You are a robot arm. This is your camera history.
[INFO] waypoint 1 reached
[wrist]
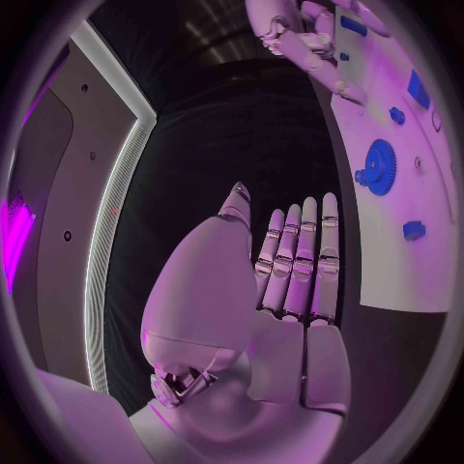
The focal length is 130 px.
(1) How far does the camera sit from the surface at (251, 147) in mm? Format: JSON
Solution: {"value_mm": 770}
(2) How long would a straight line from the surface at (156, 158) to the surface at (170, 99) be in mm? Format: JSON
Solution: {"value_mm": 790}
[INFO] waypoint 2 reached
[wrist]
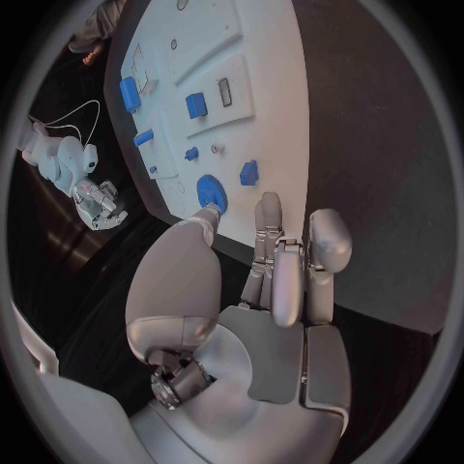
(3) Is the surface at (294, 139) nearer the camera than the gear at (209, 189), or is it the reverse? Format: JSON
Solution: {"value": "surface at (294, 139)"}
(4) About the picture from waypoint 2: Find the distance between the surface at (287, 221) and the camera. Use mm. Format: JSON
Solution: {"value_mm": 171}
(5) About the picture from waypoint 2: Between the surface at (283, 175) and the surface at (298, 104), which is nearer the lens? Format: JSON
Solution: {"value": "surface at (298, 104)"}
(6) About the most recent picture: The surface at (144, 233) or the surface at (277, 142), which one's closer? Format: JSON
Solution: {"value": "surface at (277, 142)"}
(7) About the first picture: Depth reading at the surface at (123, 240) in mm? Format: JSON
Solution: {"value_mm": 873}
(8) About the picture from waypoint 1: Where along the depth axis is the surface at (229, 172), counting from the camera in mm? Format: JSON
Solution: {"value_mm": 757}
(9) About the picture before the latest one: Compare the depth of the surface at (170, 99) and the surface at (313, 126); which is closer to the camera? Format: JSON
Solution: {"value": "surface at (313, 126)"}
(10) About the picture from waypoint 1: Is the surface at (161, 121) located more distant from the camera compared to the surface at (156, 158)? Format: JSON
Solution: {"value": true}
